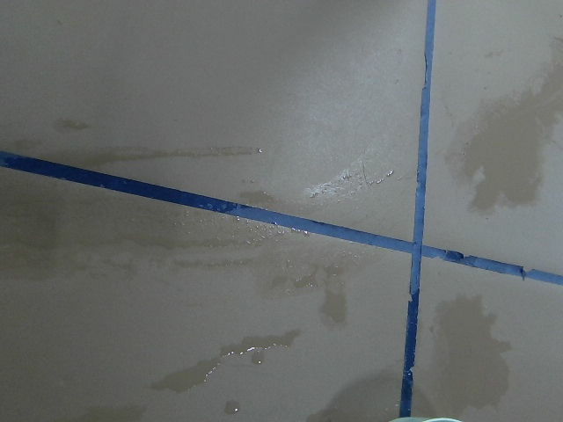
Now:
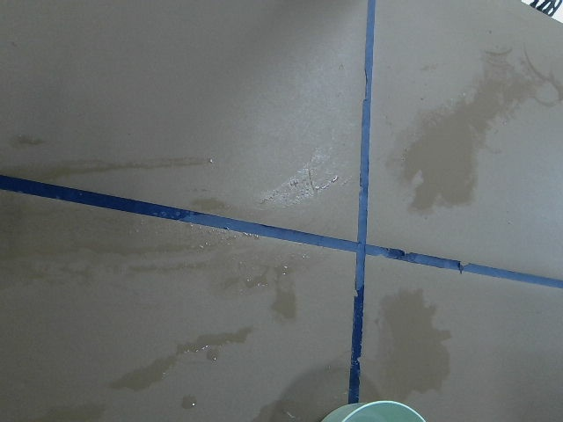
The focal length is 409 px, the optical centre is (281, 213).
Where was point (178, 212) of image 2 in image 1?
[224, 204]
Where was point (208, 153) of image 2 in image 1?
[257, 142]
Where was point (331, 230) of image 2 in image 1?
[385, 229]
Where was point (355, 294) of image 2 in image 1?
[410, 299]
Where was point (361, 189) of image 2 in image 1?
[418, 185]
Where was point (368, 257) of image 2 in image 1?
[424, 259]
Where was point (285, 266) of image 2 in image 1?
[336, 266]
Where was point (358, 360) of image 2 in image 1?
[411, 369]
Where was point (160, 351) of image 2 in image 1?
[203, 352]
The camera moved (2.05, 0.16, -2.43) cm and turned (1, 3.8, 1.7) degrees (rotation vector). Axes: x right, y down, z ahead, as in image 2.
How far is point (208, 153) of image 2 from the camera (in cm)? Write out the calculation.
In image 1: (257, 142)
Lens distortion: small
Corrected for the turn = (257, 142) rotated by (-1, -3.8, -1.7) degrees = (228, 150)
Shift in x = 228 - 208 = 20 px
Pixels from centre = 228 - 281 = -53 px
Depth = (focal length * move right - pixels from centre * move ahead) / shift = (409 * 2.05 - (-53) * (-2.43)) / 20 = (838.45 - 128.79) / 20 = 709.66 / 20 = 35.5 cm
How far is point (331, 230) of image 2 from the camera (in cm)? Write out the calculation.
In image 1: (385, 229)
Lens distortion: small
Corrected for the turn = (385, 229) rotated by (-1, -3.8, -1.7) degrees = (357, 233)
Shift in x = 357 - 331 = 26 px
Pixels from centre = 357 - 281 = 76 px
Depth = (focal length * move right - pixels from centre * move ahead) / shift = (409 * 2.05 - 76 * (-2.43)) / 26 = (838.45 - (-184.68)) / 26 = 1023.13 / 26 = 39.4 cm
